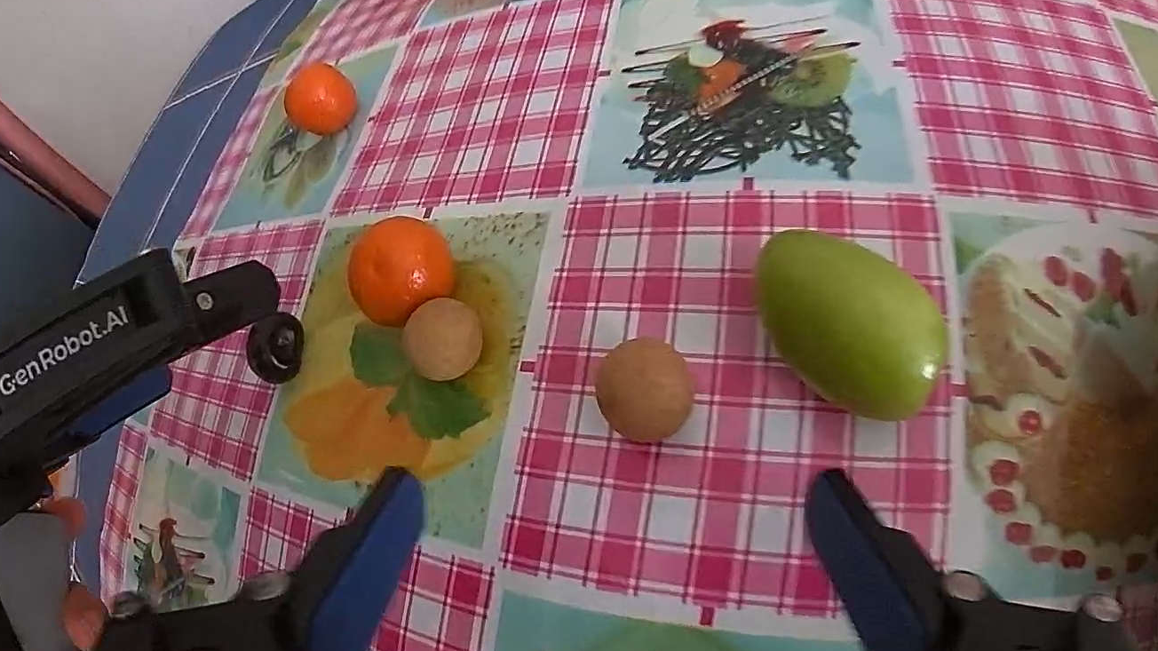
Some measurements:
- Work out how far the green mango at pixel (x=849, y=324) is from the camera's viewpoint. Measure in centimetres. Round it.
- 11 centimetres
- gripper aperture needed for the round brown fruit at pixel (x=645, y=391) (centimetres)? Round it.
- 3 centimetres
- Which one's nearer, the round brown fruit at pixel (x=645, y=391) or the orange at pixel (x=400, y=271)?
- The round brown fruit
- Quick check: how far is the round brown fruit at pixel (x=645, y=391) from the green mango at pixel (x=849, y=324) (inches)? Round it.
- 2 inches
